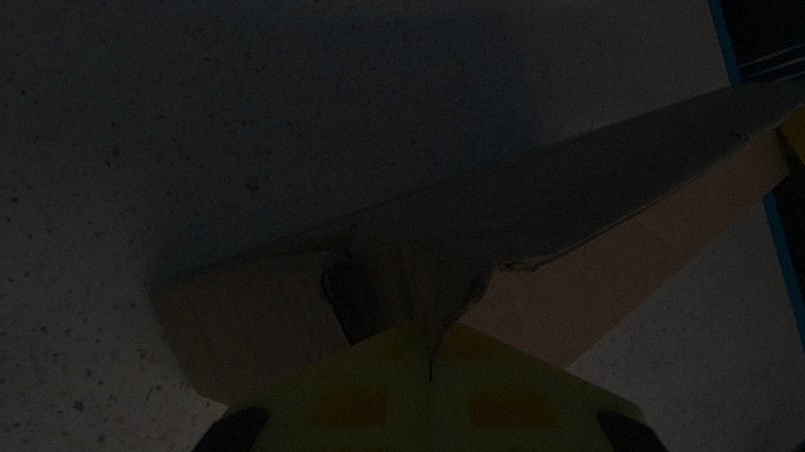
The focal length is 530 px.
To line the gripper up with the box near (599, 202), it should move 4 cm right and 1 cm up.
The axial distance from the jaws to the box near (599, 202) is 4 cm.
